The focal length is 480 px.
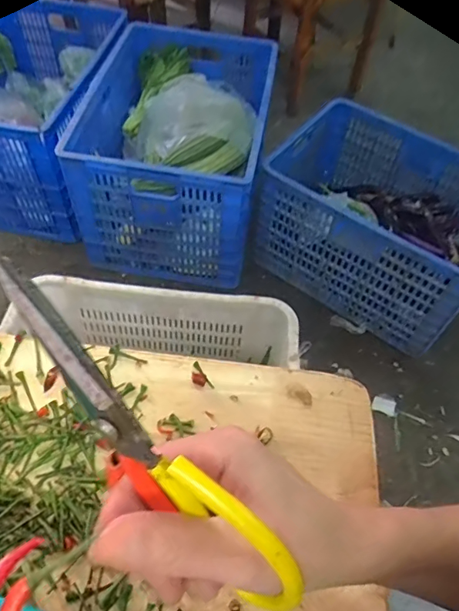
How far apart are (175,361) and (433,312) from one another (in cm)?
95.1

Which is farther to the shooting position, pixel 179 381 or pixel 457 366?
pixel 457 366

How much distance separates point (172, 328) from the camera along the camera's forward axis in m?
1.151

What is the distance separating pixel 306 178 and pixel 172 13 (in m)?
1.293

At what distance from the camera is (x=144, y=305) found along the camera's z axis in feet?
3.536

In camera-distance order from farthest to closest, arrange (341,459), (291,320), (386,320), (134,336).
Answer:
(386,320) → (134,336) → (291,320) → (341,459)

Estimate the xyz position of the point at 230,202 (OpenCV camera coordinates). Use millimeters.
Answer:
(3, -253, 1188)

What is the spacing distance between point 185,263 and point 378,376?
629 millimetres

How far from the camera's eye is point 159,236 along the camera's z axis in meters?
1.313

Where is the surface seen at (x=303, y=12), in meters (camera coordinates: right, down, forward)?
(0.254, -1.013, 1.666)

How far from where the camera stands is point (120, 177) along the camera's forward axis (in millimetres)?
1157

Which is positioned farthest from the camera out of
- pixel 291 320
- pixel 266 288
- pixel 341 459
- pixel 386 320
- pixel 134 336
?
pixel 266 288

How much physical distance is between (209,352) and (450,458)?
0.629 metres

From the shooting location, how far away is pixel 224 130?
52.52 inches

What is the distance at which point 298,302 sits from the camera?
1487 millimetres

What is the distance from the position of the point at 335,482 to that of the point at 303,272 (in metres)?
1.052

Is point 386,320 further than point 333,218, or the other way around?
point 386,320

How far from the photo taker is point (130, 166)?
3.708 ft

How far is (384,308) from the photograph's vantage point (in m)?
1.291

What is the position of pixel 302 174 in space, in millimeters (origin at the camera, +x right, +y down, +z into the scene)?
(228, -412, 1512)

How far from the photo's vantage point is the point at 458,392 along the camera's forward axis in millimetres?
1294

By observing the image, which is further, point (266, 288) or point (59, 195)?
point (266, 288)

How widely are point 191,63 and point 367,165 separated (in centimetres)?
64.6
